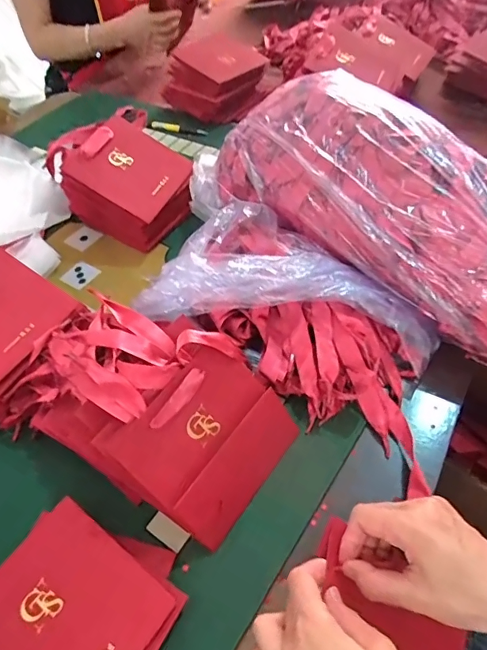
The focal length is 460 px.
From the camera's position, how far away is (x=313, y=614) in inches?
11.34

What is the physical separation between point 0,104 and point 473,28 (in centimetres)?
99.4

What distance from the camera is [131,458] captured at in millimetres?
371

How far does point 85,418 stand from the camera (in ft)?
1.296

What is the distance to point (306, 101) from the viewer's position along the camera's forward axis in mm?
594

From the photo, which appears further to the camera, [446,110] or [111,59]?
[111,59]

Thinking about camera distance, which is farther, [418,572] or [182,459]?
[182,459]

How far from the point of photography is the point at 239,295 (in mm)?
476

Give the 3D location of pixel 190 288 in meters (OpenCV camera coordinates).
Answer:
(-0.055, -0.038, 0.473)

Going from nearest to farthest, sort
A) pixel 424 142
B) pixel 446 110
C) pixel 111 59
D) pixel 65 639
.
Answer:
pixel 65 639 < pixel 424 142 < pixel 446 110 < pixel 111 59

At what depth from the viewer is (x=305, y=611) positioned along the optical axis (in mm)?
290

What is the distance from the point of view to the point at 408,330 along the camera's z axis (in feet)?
1.594

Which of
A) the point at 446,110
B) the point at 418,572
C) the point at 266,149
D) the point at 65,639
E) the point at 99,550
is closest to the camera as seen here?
the point at 418,572

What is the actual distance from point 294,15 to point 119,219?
40.27 inches

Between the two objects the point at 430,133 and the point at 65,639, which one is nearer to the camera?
the point at 65,639

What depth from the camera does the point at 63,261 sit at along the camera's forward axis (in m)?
0.668

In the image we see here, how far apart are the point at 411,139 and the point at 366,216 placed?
0.365 ft

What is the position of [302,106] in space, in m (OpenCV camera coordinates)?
(0.076, -0.282, 0.594)

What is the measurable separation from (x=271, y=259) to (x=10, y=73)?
204.8 centimetres

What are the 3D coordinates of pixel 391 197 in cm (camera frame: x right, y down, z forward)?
(16.4, -14.0, 50.8)

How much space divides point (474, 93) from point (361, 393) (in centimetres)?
67.6

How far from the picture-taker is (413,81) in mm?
812

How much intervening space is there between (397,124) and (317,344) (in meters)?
0.281
